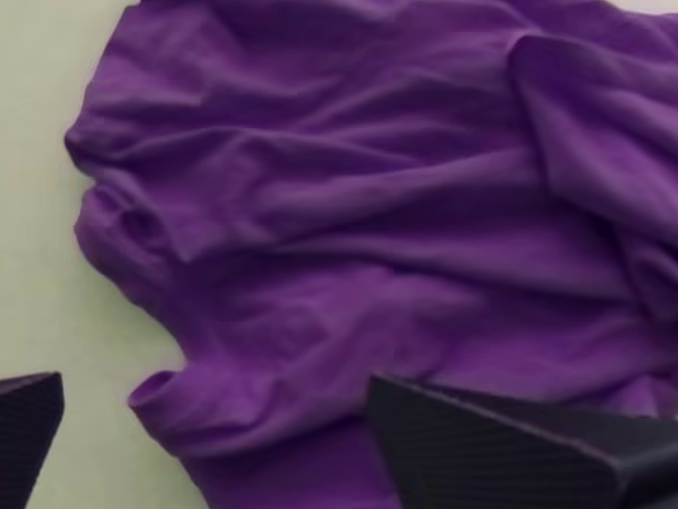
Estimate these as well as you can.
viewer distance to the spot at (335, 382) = 21 centimetres
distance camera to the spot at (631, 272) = 23 centimetres
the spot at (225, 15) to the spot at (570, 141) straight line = 18 centimetres
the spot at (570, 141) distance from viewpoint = 23 centimetres
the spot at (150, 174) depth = 23 centimetres
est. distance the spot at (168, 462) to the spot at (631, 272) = 24 centimetres
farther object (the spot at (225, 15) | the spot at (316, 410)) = the spot at (225, 15)
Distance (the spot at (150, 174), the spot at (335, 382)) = 13 centimetres
